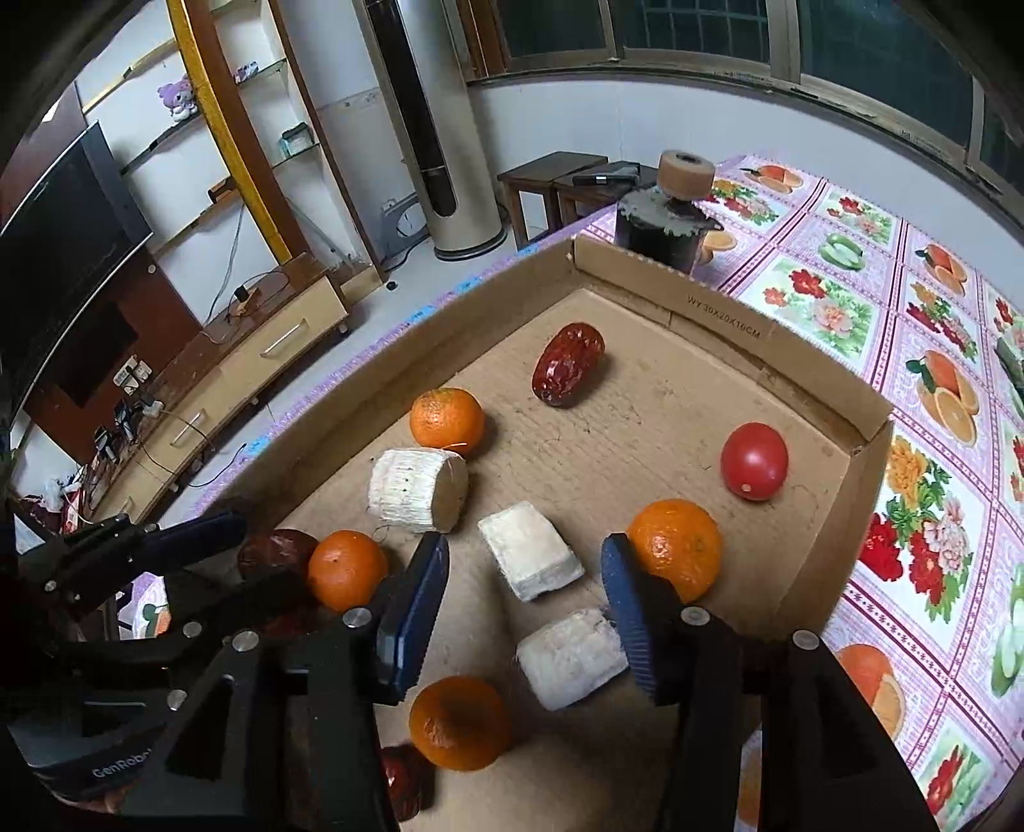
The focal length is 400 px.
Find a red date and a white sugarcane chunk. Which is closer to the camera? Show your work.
Red date: at (574, 351), depth ≈ 17.5 cm
White sugarcane chunk: at (535, 559), depth ≈ 12.1 cm
Compare the depths: 12.1 < 17.5
Closer: white sugarcane chunk
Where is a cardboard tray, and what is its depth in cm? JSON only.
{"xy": [695, 365], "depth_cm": 19.1}
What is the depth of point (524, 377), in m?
0.204
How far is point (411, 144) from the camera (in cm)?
128.0
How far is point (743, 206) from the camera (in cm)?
29.6
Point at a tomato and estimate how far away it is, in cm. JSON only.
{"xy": [755, 457], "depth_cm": 13.2}
